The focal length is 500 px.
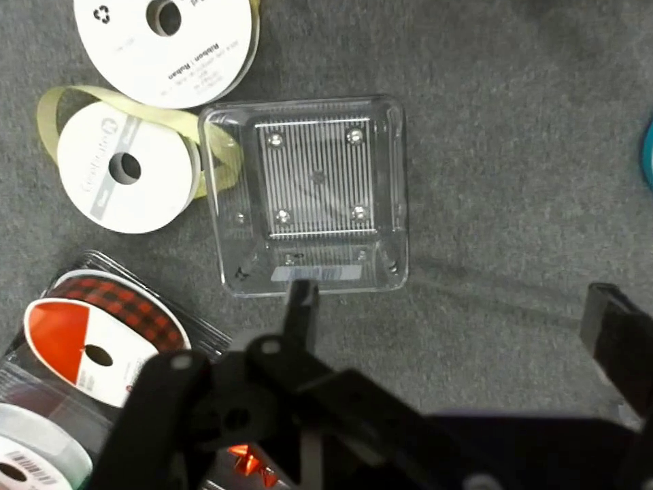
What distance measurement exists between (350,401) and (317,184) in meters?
0.241

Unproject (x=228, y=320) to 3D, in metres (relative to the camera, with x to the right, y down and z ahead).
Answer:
(-0.070, 0.054, 0.366)

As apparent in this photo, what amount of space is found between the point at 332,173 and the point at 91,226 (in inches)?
6.63

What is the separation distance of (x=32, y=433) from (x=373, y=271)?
0.732ft

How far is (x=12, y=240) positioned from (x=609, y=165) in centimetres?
40.1

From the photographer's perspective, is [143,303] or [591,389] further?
[591,389]

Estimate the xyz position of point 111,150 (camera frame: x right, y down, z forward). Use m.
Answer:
(-0.131, -0.057, 0.315)

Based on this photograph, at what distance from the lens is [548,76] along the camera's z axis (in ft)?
0.971

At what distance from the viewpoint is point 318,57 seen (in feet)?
0.998

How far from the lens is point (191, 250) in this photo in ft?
1.152

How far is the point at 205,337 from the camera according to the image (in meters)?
0.372

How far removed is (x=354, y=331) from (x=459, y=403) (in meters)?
0.098

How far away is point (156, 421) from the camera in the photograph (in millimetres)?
92

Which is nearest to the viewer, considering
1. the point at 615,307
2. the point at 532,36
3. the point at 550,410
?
the point at 615,307

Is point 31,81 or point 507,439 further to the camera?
point 31,81

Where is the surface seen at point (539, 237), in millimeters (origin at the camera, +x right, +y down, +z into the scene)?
(142, -5, 325)

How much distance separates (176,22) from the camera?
294mm

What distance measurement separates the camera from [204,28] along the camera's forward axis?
287mm

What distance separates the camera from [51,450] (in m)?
0.308

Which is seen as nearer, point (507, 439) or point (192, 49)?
point (507, 439)

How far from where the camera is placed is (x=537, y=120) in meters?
0.304

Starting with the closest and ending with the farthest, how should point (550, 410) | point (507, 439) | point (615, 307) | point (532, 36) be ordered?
point (507, 439) → point (615, 307) → point (532, 36) → point (550, 410)

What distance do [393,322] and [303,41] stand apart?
0.193m
